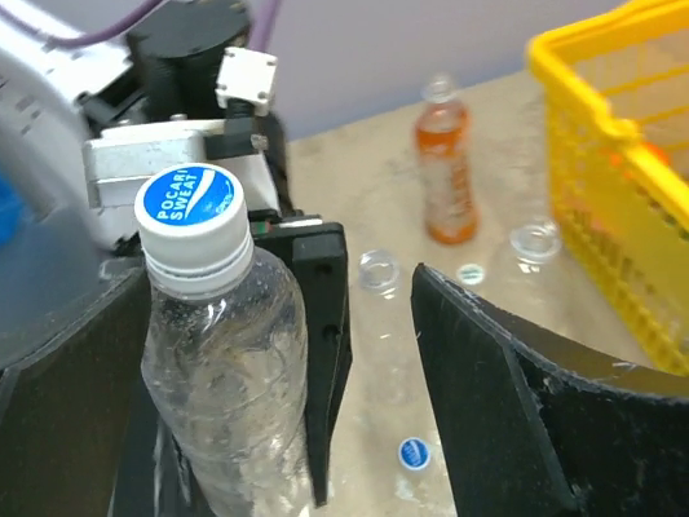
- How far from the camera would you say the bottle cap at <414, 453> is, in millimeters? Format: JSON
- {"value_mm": 472}
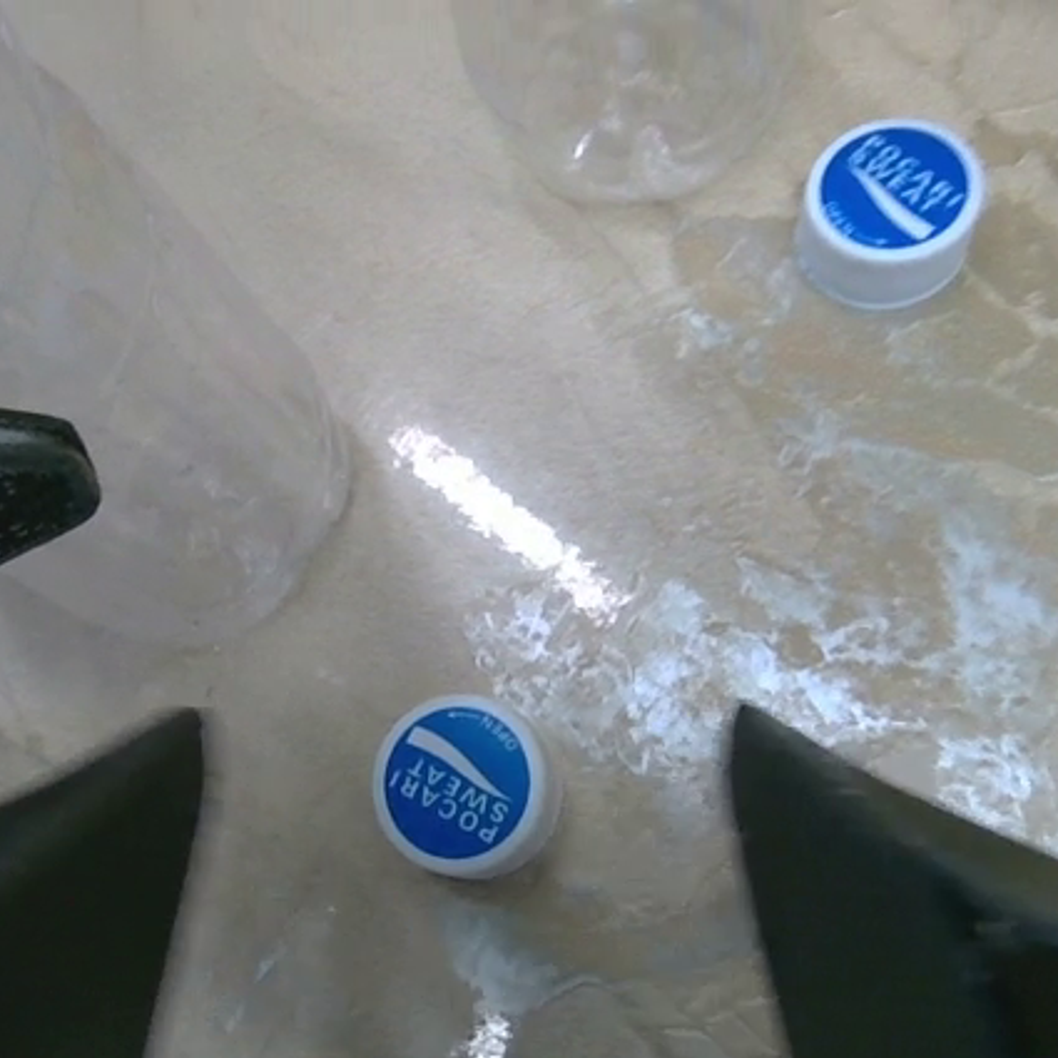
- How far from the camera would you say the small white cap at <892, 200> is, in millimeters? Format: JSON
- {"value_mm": 167}
